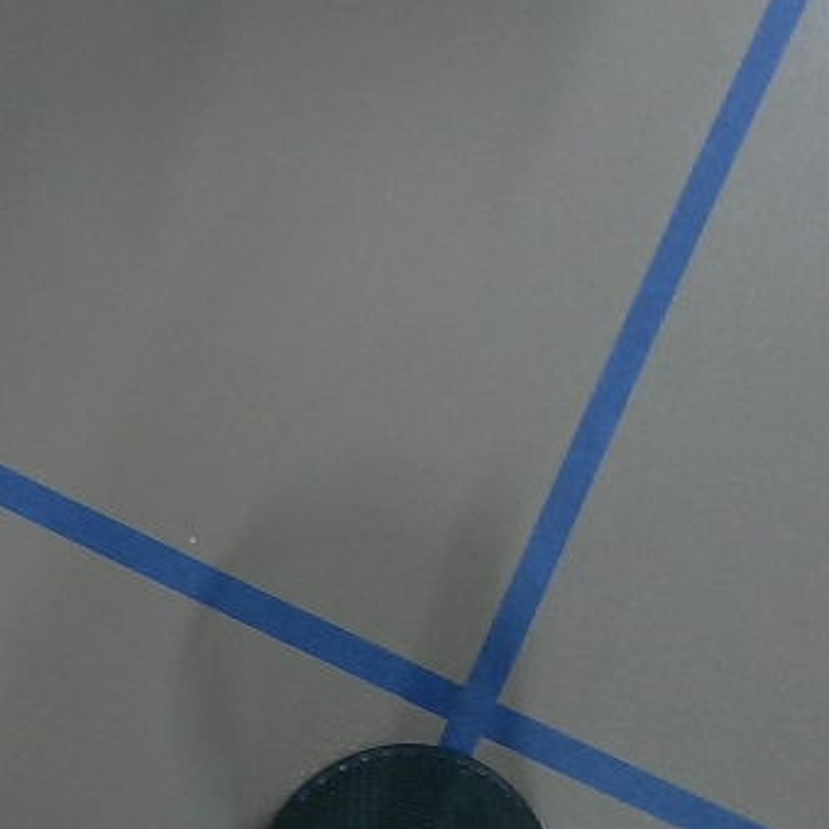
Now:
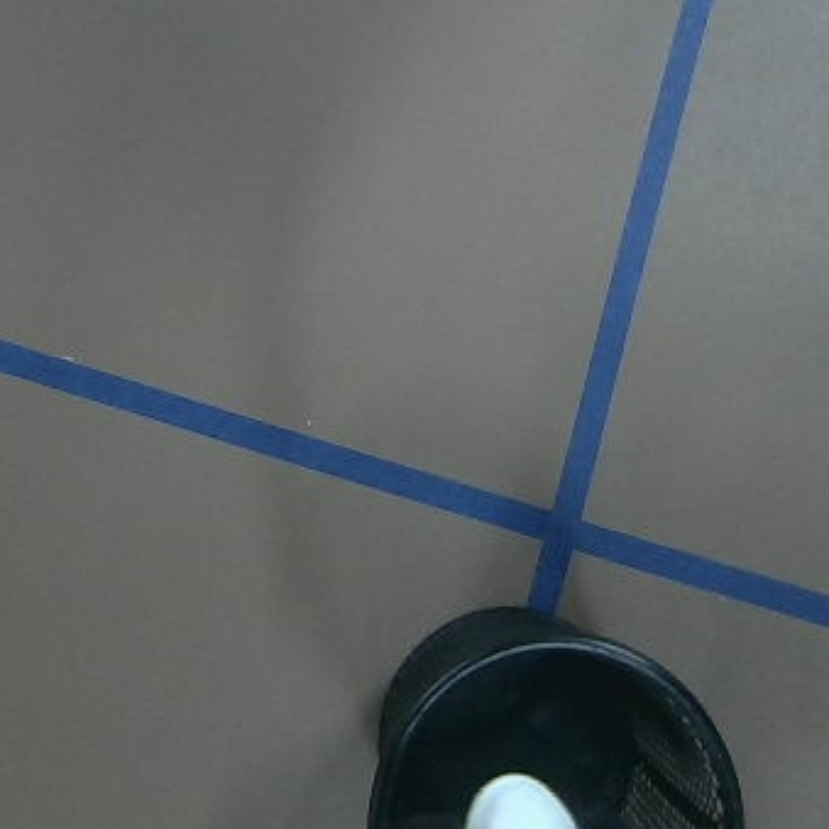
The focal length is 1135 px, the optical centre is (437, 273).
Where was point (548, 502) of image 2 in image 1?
[462, 675]
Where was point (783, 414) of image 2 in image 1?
[761, 609]
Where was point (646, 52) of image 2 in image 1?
[674, 139]
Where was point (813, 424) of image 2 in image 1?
[794, 626]
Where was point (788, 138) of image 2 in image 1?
out of view
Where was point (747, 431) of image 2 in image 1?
[714, 624]
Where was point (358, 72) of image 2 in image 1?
[316, 113]
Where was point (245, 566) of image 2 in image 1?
[91, 698]
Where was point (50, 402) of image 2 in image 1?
out of view
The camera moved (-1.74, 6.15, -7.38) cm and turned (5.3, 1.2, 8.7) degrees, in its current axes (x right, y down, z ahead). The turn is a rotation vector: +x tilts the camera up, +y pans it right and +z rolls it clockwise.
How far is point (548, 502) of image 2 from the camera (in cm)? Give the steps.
Same point in image 1: (462, 675)
Lens distortion: small
With the camera's turn undone = (462, 675) rotated by (-5.3, -1.2, -8.7) degrees = (510, 790)
Shift in y = 790 - 502 = 288 px
Pixels from centre = 790 - 273 = 517 px
Depth = (focal length · move down - pixels from centre · move ahead) / shift = (1135 · 6.15 - 517 · (-7.38)) / 288 = (6980.25 - (-3815.46)) / 288 = 10795.71 / 288 = 37.5 cm
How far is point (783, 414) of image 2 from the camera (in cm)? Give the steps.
Same point in image 1: (761, 609)
Lens distortion: small
With the camera's turn undone = (761, 609) rotated by (-5.3, -1.2, -8.7) degrees = (801, 671)
Shift in y = 671 - 414 = 257 px
Pixels from centre = 671 - 273 = 398 px
Depth = (focal length · move down - pixels from centre · move ahead) / shift = (1135 · 6.15 - 398 · (-7.38)) / 257 = (6980.25 - (-2937.24)) / 257 = 9917.49 / 257 = 38.6 cm
